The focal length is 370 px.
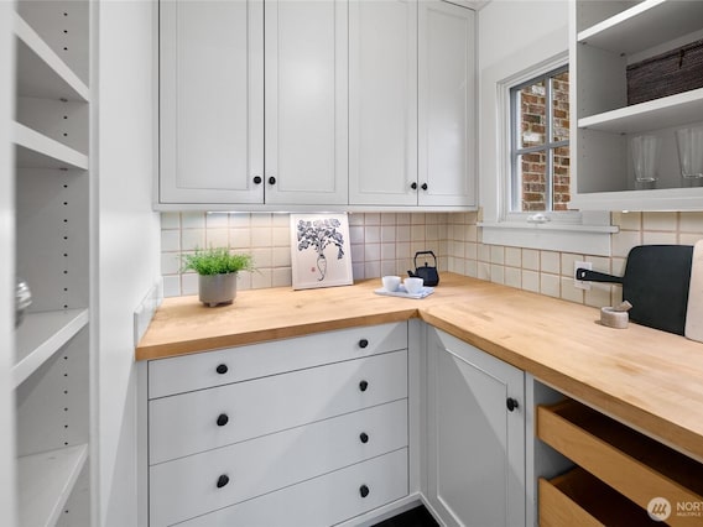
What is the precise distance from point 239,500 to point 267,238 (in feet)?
3.93

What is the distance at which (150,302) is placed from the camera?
142 cm

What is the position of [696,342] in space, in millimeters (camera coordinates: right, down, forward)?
(1062, 242, 1113)

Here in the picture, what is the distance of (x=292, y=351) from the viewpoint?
1.39m

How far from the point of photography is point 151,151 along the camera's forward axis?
58.4 inches

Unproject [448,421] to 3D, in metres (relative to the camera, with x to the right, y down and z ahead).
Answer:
(0.38, 0.61, 1.43)

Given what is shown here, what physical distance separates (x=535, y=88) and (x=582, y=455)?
1721 millimetres

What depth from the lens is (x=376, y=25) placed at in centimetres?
187

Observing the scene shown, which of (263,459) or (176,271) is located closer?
(263,459)

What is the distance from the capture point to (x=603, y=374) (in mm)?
896

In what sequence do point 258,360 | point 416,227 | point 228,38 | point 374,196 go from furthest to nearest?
point 416,227 > point 374,196 > point 228,38 > point 258,360

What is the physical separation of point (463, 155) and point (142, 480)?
2041 millimetres

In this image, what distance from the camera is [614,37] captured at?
3.98 feet

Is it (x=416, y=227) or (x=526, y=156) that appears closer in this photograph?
(x=526, y=156)

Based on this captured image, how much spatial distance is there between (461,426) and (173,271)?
57.7 inches

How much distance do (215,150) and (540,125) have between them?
1.56 meters

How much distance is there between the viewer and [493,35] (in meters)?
2.00

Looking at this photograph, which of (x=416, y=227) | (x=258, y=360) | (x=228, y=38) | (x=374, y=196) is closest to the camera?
(x=258, y=360)

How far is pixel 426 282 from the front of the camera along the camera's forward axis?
2021 mm

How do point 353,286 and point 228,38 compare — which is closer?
point 228,38

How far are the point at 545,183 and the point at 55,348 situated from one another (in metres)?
1.97

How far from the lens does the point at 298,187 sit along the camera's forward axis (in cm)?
175

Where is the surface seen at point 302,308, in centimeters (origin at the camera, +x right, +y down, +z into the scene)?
(-21, 19, 161)
